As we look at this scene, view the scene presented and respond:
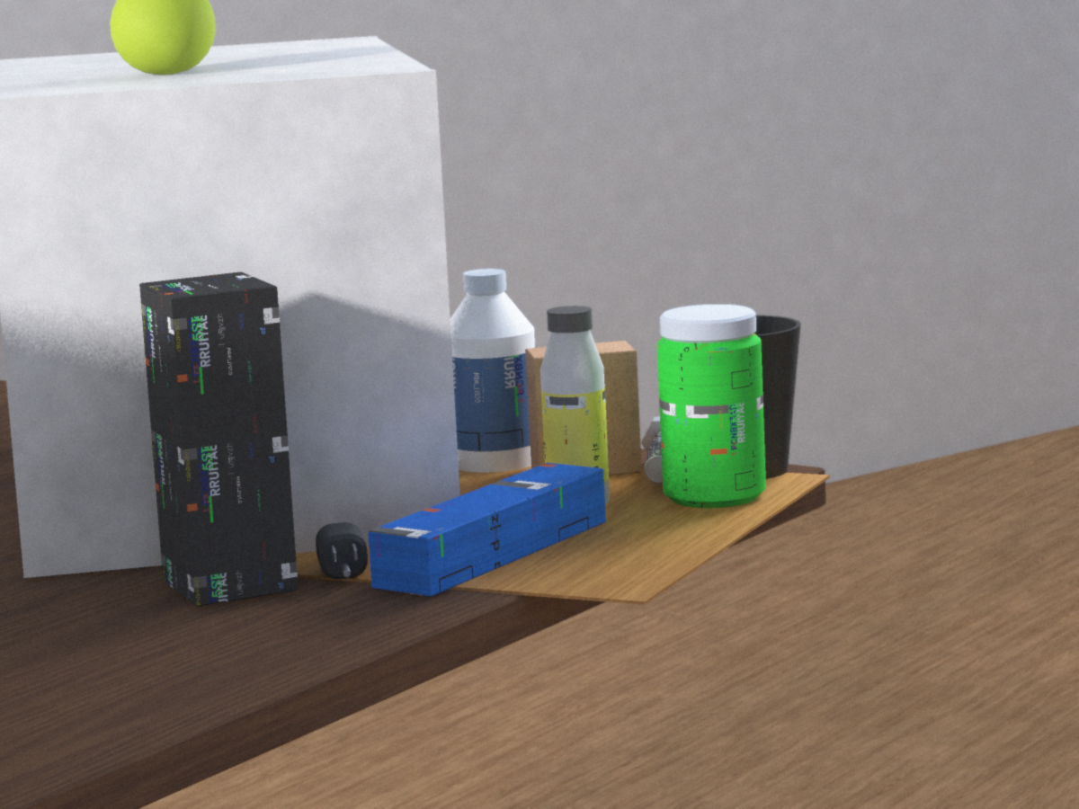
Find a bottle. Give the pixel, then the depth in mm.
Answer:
[574, 393], 1885 mm

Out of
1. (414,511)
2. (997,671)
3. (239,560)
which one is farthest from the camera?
(997,671)

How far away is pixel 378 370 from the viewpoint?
181.0 cm

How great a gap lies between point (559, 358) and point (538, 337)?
3.338 meters

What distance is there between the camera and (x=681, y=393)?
1870mm

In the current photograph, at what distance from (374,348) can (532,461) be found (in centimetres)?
24.1

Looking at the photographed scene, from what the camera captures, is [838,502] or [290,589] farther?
[838,502]

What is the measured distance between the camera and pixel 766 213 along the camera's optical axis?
5499 millimetres

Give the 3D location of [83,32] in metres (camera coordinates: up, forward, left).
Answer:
(0.602, 4.607, 0.738)

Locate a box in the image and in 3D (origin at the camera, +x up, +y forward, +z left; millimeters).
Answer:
(485,528), at (-76, 1747, 33)

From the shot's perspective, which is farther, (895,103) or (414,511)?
(895,103)

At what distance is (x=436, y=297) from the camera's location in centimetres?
180.8

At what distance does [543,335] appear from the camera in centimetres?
522.9

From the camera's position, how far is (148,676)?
1581mm

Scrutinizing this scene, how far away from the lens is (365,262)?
5.890 ft

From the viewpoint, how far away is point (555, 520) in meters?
1.810

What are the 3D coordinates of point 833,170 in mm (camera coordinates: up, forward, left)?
(459, 5583, -576)

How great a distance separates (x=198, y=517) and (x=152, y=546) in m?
0.117

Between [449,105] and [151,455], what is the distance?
10.801 ft
